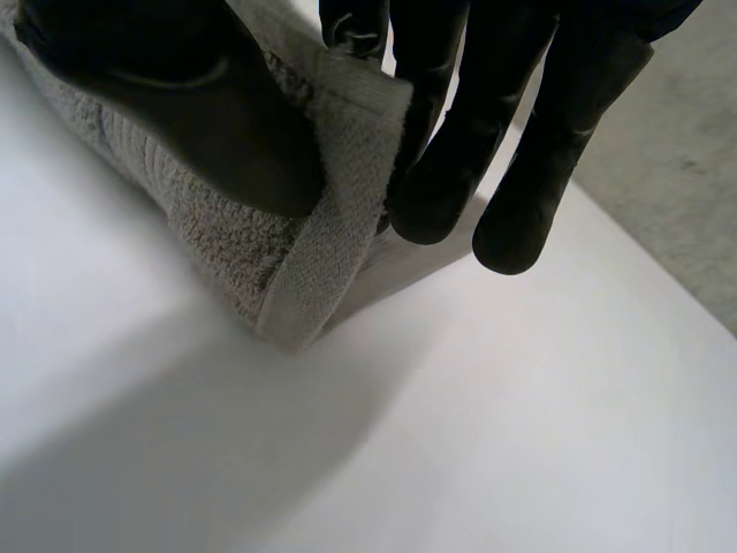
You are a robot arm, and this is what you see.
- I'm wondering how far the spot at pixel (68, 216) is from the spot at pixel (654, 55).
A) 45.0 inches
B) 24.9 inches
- B
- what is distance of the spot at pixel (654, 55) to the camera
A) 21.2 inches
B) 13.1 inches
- A
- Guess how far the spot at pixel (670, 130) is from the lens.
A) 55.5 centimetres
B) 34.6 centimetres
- A
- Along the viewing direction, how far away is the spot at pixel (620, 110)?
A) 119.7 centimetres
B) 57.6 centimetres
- B
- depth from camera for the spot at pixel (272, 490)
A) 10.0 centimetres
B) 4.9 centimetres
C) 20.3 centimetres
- C
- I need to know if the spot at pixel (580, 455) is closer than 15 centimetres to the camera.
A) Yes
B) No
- B
